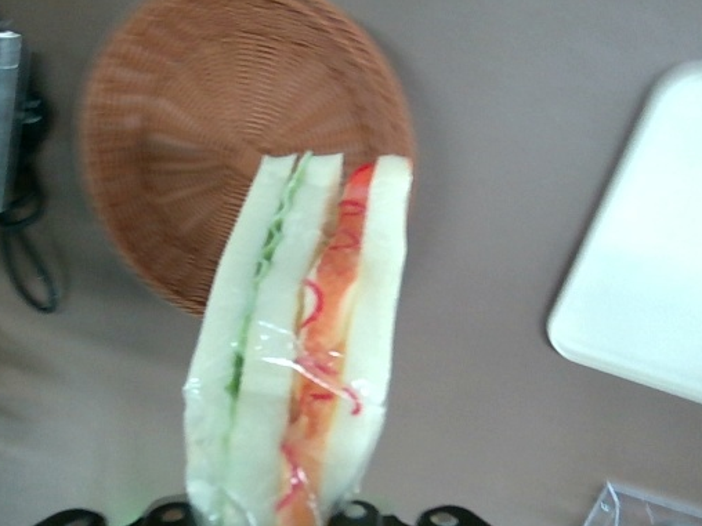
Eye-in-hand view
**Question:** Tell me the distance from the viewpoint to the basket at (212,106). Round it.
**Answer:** 19 inches, roughly.

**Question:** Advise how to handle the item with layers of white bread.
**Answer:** Grip it gently so the soft bread and filling don't get squashed.

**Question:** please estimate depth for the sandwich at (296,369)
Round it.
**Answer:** The sandwich at (296,369) sits about 5 inches away.

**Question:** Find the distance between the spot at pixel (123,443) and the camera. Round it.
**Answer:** 25 inches from the camera.

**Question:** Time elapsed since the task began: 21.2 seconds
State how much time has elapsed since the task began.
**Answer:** 21.2 seconds have elapsed since the task began.

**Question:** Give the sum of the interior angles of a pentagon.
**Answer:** 540 degrees

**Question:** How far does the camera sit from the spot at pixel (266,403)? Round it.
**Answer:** Maybe 5 inches.

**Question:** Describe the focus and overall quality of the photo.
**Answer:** The photo is somewhat soft and blurry, with little fine detail.

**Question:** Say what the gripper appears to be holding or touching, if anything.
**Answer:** The gripper appears to be holding a sandwich in clear wrapping.

